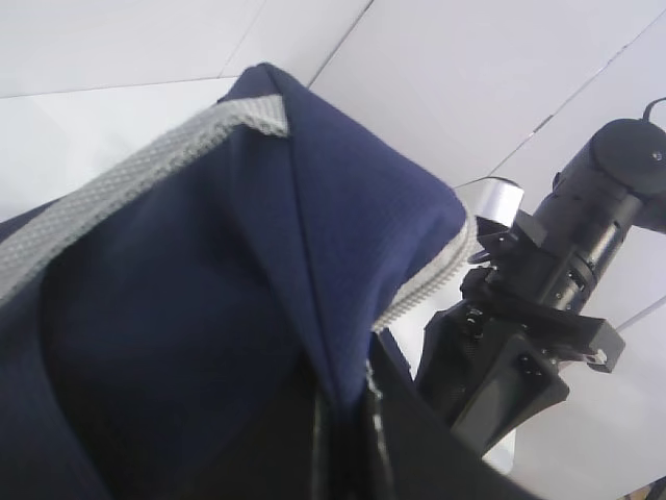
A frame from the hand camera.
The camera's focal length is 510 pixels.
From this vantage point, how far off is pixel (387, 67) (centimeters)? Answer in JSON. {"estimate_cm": 100.9}
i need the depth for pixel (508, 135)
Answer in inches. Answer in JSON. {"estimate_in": 37.4}
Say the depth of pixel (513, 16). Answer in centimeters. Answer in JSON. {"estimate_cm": 89.9}
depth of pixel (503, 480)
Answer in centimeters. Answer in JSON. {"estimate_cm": 6.4}
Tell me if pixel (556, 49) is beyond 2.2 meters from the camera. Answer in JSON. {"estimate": false}
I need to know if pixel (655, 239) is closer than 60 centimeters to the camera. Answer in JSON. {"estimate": false}
